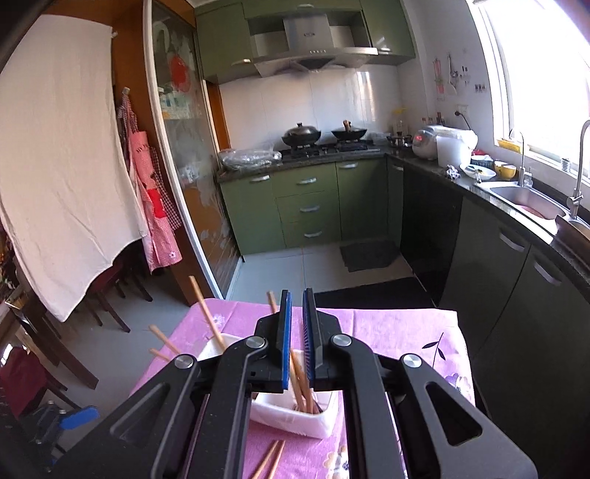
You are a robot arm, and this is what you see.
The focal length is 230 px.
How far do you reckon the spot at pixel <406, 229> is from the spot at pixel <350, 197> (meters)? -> 0.50 m.
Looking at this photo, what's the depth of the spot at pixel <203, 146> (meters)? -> 1.46 m.
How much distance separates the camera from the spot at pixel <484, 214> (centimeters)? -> 61 cm.
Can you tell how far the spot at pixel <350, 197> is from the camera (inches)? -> 66 in.
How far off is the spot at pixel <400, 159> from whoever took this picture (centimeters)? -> 128 cm.
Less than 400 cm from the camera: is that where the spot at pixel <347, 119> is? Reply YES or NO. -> YES.
